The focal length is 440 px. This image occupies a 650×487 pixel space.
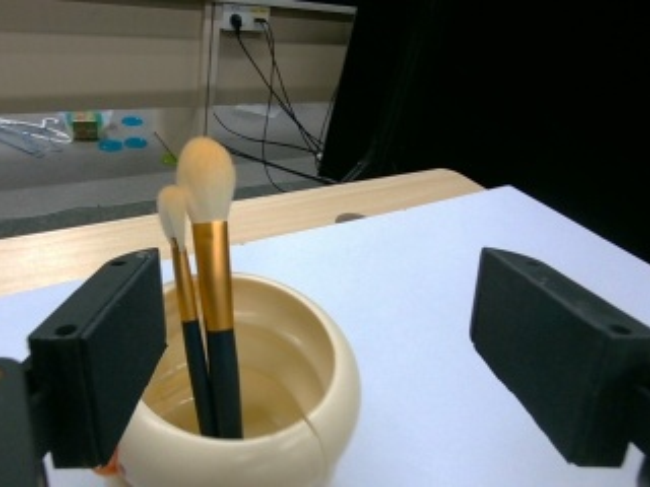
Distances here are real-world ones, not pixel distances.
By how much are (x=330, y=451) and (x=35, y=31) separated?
1.467 metres

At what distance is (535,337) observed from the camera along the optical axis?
8.6 centimetres

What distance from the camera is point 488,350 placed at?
0.334ft

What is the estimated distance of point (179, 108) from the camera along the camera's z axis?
1.708 metres

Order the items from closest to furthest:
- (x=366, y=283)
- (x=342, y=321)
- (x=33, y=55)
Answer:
(x=342, y=321) < (x=366, y=283) < (x=33, y=55)

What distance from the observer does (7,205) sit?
4.574 ft

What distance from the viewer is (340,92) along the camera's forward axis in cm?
142.2

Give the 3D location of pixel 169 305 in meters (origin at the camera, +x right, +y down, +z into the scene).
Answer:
(-0.069, 0.027, 0.189)

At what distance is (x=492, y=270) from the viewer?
0.100m

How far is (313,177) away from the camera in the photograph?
189.6cm

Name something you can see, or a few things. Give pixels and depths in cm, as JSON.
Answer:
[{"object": "brushes", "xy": [214, 285], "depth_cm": 17.7}, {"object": "cup", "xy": [301, 396], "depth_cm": 20.8}]

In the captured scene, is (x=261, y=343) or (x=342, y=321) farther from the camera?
(x=342, y=321)

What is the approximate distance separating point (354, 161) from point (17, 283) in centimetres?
132.9

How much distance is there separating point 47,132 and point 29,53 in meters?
0.784

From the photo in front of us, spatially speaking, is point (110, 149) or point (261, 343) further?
point (110, 149)

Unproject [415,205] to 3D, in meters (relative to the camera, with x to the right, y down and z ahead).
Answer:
(0.108, -0.046, 0.547)

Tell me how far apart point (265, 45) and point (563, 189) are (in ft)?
3.559

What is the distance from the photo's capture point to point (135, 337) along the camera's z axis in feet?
0.264
